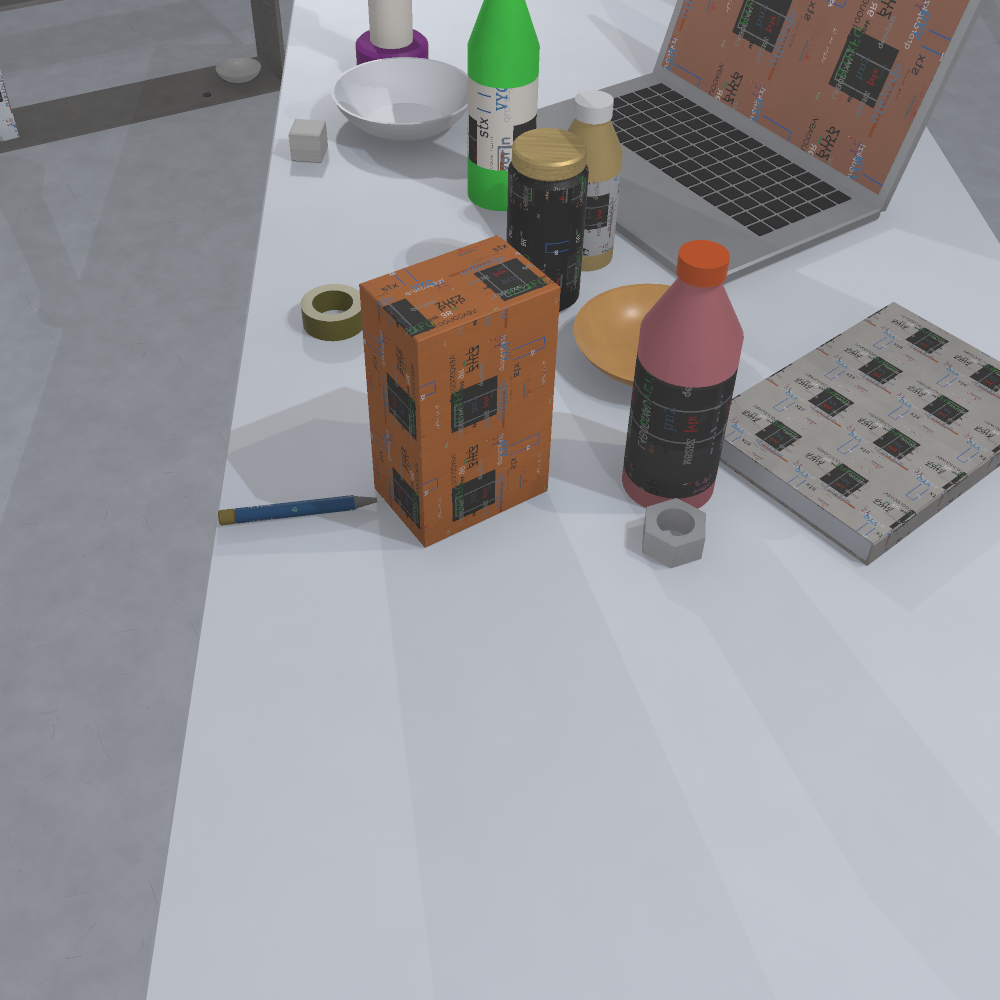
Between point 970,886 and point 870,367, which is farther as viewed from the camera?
point 870,367

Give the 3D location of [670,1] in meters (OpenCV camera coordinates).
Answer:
(0.198, -0.578, 1.410)

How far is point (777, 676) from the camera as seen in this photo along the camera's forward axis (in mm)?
723

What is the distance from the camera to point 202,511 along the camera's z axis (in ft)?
5.962

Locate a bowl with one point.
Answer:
(402,97)

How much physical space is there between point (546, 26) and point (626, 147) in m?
0.297

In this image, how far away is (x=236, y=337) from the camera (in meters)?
2.119

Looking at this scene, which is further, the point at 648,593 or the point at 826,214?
the point at 826,214

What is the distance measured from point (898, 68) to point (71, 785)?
1206 millimetres

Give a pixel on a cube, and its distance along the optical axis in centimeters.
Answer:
(308, 140), 111.9 centimeters

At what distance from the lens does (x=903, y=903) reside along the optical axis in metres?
0.622

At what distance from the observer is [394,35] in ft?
4.005

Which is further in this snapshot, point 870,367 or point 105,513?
point 105,513

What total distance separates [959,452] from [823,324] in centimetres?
18.3

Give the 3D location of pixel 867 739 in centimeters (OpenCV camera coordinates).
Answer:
(20.9, 13.6, 69.2)

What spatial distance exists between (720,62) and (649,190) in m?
0.196

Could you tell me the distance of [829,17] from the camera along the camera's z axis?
108.4 centimetres

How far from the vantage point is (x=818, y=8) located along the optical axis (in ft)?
3.581

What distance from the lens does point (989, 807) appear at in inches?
26.08
